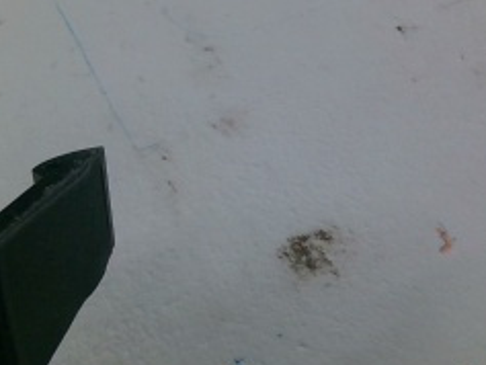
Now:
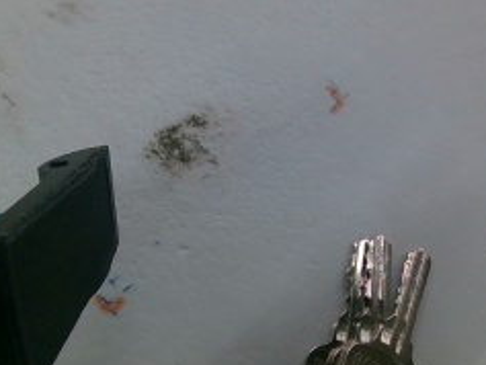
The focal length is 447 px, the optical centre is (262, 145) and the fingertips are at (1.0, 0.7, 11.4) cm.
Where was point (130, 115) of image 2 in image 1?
[268, 219]
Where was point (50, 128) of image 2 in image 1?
[202, 216]
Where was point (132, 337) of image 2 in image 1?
out of view
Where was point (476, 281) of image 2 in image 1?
out of view
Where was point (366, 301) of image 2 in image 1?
out of view
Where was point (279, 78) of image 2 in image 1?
[396, 213]
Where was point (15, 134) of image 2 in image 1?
[173, 215]
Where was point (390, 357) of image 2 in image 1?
out of view
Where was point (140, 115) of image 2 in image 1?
[277, 221]
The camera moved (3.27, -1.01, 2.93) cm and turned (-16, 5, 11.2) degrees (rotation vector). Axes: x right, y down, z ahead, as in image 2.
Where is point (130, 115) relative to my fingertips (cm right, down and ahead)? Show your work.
In image 1: (268, 219)
Lens distortion: small
Without the rotation = (268, 219) rotated by (16, -5, -11.2) degrees = (231, 95)
Parallax in x = 231 - 130 = 101 px
Pixels from centre = 231 - 262 = -31 px
Depth = (focal length × move right - pixels from centre × move ahead) / parallax = (447 × 3.27 - (-31) × 2.93) / 101 = (1461.69 - (-90.83)) / 101 = 1552.52 / 101 = 15.4 cm
Right of the camera = (x - centre x) × depth / focal length = (130 - 262) × 15.4 / 447 = -4.5 cm
Down from the camera = (y - centre y) × depth / focal length = (115 - 145) × 15.4 / 447 = -1.0 cm
From the fingertips = (right, down, depth) - fingertips = (-4.5, -1.0, 15.4) - (1.0, 0.7, 11.4) = (-5.5, -1.7, 4.0) cm
Would closing now pinch that exact spot? no
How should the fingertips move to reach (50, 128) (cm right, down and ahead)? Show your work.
In image 1: (202, 216)
Lens distortion: small
Without the rotation = (202, 216) rotated by (16, -5, -11.2) degrees = (165, 105)
Parallax in x = 165 - 50 = 115 px
Pixels from centre = 165 - 262 = -97 px
Depth = (focal length × move right - pixels from centre × move ahead) / parallax = (447 × 3.27 - (-97) × 2.93) / 115 = (1461.69 - (-284.21)) / 115 = 1745.9 / 115 = 15.2 cm
Right of the camera = (x - centre x) × depth / focal length = (50 - 262) × 15.2 / 447 = -7.2 cm
Down from the camera = (y - centre y) × depth / focal length = (128 - 145) × 15.2 / 447 = -0.6 cm
From the fingertips = (right, down, depth) - fingertips = (-7.2, -0.6, 15.2) - (1.0, 0.7, 11.4) = (-8.2, -1.3, 3.8) cm
Would closing now pinch that exact spot? no
